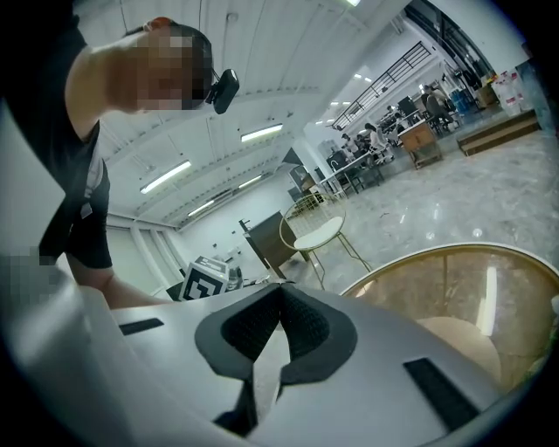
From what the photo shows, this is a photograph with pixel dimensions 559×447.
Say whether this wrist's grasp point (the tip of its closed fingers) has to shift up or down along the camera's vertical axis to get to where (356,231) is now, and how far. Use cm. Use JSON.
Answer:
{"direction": "down", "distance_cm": 13.3}

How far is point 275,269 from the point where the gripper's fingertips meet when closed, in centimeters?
154.9

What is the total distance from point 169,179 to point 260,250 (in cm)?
314.9

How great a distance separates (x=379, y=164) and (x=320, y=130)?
9.455 feet

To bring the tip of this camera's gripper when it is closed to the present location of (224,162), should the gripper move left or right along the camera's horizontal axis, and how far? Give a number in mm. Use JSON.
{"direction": "left", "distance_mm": 1644}

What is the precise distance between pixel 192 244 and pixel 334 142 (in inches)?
277.31

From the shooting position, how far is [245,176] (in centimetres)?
482.7

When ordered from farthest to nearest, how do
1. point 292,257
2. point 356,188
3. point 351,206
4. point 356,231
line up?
point 356,188, point 351,206, point 292,257, point 356,231

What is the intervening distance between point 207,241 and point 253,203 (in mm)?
2334

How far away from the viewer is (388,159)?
9.213 ft

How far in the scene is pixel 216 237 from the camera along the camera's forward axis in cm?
471.4

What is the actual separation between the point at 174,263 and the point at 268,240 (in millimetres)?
4031

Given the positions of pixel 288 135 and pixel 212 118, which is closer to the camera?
pixel 212 118

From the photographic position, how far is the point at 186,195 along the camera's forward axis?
391.7 centimetres

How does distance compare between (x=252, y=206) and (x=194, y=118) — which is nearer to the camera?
(x=194, y=118)

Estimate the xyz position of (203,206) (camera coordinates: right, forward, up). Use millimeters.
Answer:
(-2976, 4614, 425)

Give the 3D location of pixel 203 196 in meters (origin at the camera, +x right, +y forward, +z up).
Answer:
(-2.950, 4.552, 0.789)

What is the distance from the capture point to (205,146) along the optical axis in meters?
2.59

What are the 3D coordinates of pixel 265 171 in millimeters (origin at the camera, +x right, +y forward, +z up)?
(-570, 5041, 1838)

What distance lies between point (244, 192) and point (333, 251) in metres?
4.29

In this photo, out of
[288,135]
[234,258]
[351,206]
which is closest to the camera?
[351,206]

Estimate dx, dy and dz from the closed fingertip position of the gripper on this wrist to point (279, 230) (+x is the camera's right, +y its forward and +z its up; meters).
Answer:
(-0.008, 1.508, -0.114)

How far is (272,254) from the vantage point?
5.101 feet

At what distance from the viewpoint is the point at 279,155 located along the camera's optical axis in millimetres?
4940

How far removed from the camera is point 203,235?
4631mm

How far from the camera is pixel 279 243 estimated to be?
1600mm
